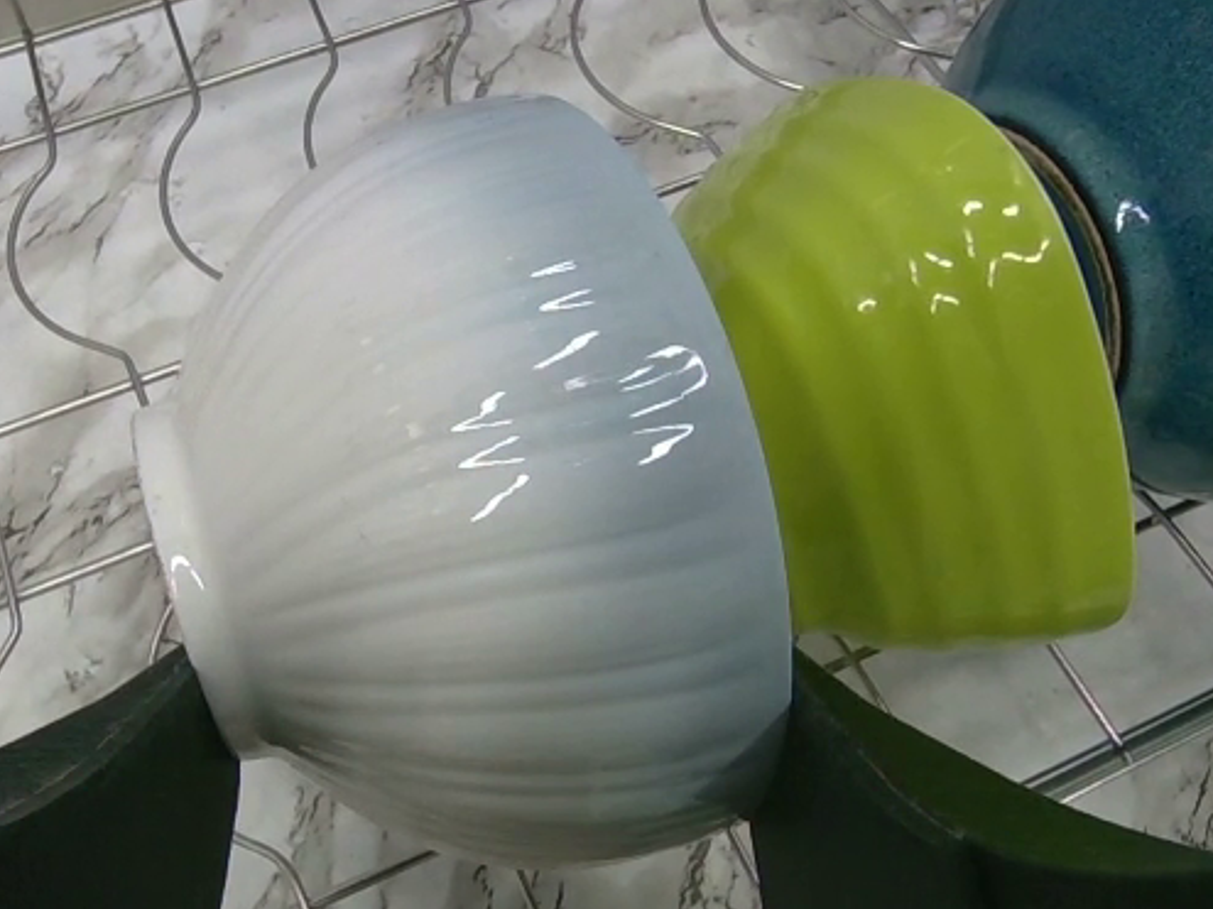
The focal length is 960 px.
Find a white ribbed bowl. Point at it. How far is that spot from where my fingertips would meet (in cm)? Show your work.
Where the fingertips would meet: pixel (498, 650), depth ≈ 14.9 cm
White ribbed bowl: pixel (454, 479), depth ≈ 10.0 cm
Forward = object depth - fingertip depth = 10.0 - 14.9 = -4.9 cm
Right of the fingertips ≈ -0.2 cm
Down from the fingertips ≈ -2.4 cm
Total distance = sqrt(forward^2 + right^2 + down^2) = sqrt((-4.9)^2 + (-0.2)^2 + (-2.4)^2) = 5.5 cm
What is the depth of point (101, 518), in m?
0.26
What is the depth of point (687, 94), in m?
0.31
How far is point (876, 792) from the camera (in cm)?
8.5
